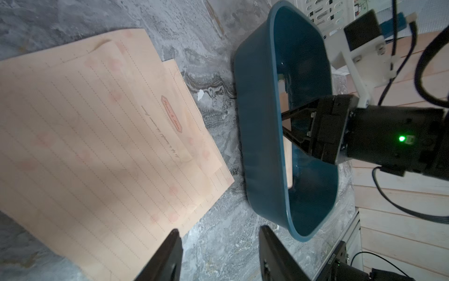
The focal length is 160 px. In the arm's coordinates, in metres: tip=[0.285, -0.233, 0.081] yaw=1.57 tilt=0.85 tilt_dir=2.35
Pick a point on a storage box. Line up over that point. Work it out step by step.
Storage box: pixel (257, 151)
Going straight down, the gripper lands at: (176, 207)
Gap right in the image: about 0.077 m
Gap up in the image: about 0.049 m
Image right, in the arm's axes = (cos(yaw), sin(yaw)) = (cos(1.57), sin(1.57)) = (0.001, 1.000)
Image up, in the arm's axes = (-sin(yaw), cos(yaw)) = (-1.000, 0.001)
Move = gap right * image right + gap up * image up = 0.077 * (0.001, 1.000) + 0.049 * (-1.000, 0.001) = (-0.049, 0.077) m
Target = tip + move = (0.285, -0.233) + (-0.049, 0.077) = (0.236, -0.156) m
Distance to move = sqrt((-0.049)^2 + 0.077^2) = 0.091 m
Already lined up (within 0.02 m)? 0.091 >= 0.02, so no
